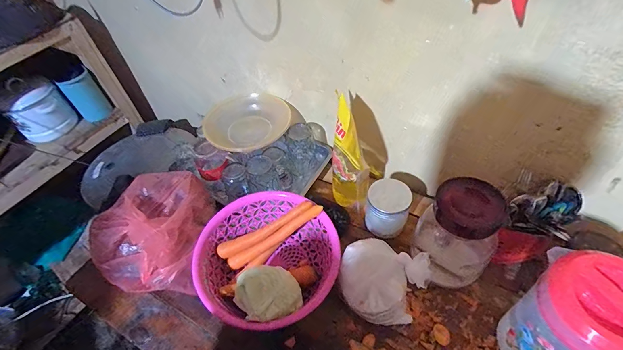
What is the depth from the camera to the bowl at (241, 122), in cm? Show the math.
Edges: (203, 134), (291, 112)
Real span across the view: about 23.8 cm
Span in the image = sqrt((291 - 203)^2 + (134 - 112)^2) = 91 px
Focal length: about 320 px
Depth = focal length * real span / span in the image = 320 * 23.8 / 91 = 83.7 cm
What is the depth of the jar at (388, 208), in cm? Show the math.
Edges: (388, 177), (388, 239)
Real span across the view: about 13.0 cm
Span in the image = 239 - 177 = 62 px
Depth = focal length * real span / span in the image = 320 * 13.0 / 62 = 67.1 cm
